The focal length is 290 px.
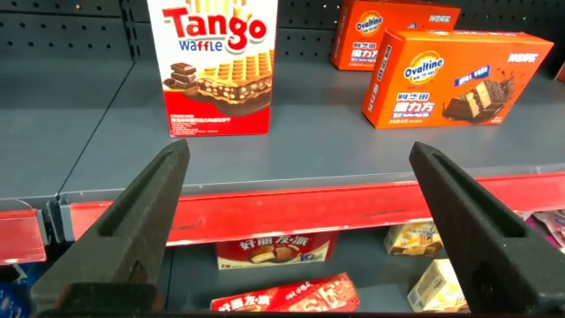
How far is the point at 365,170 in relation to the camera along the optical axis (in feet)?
0.902

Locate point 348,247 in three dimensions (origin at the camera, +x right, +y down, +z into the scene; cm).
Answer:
(16.8, 22.3, 72.4)

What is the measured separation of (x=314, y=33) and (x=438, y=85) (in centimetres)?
26.4

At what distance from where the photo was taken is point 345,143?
1.019 ft

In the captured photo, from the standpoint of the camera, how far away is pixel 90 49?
0.439 m

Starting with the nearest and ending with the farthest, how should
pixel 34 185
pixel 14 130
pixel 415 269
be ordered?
pixel 34 185 < pixel 14 130 < pixel 415 269

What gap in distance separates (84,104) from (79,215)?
0.171 metres

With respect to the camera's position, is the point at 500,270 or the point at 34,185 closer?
the point at 500,270

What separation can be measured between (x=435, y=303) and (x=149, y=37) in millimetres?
724

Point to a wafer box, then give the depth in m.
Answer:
(216, 65), 0.270 m

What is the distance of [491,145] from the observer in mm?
329

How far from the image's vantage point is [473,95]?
33.9cm

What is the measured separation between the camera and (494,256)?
0.074 metres

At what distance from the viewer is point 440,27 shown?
1.646ft

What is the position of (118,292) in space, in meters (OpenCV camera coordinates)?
(-0.033, 0.027, 0.058)

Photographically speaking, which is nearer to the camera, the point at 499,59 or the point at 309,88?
the point at 499,59

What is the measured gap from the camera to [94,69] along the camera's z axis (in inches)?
16.31

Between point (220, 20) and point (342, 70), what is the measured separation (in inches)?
11.76
